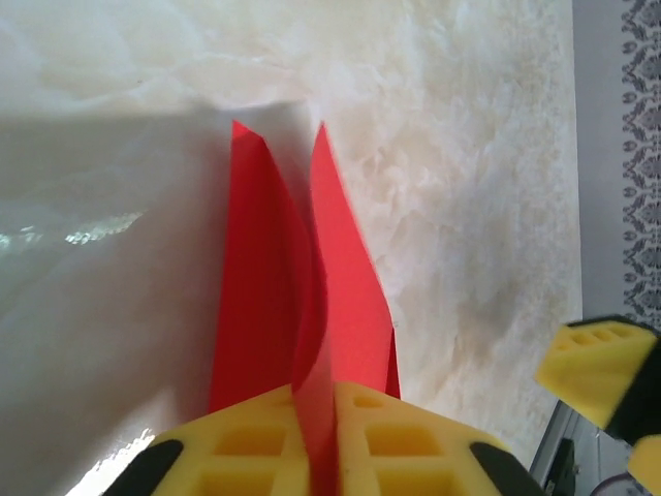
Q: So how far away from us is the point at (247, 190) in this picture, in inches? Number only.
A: 4.5
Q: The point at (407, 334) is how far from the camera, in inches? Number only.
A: 7.4
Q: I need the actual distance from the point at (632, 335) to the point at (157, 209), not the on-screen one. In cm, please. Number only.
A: 21.9
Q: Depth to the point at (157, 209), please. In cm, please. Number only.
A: 9.7
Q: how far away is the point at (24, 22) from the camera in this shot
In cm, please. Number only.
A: 7.7
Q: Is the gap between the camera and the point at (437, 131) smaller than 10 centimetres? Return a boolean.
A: False
